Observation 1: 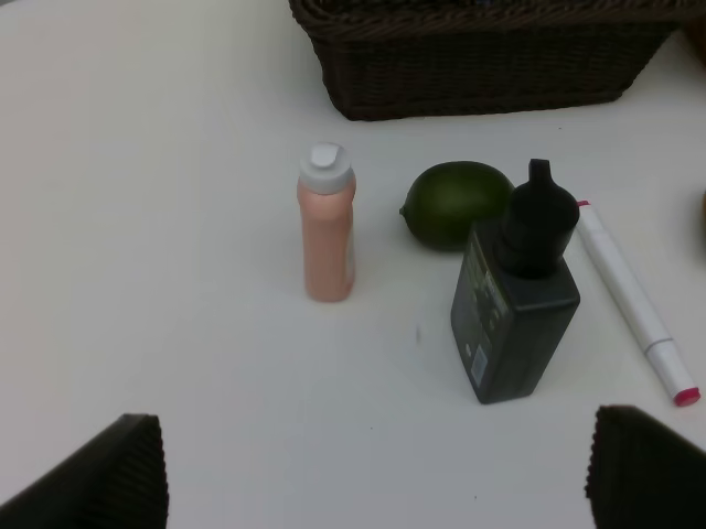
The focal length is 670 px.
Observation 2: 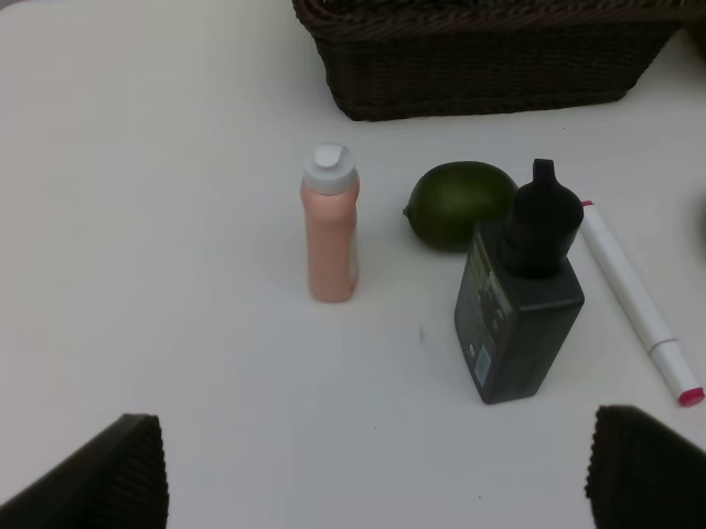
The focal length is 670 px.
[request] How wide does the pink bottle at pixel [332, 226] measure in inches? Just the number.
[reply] 1.2
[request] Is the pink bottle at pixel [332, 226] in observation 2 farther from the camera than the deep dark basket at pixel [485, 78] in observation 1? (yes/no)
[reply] no
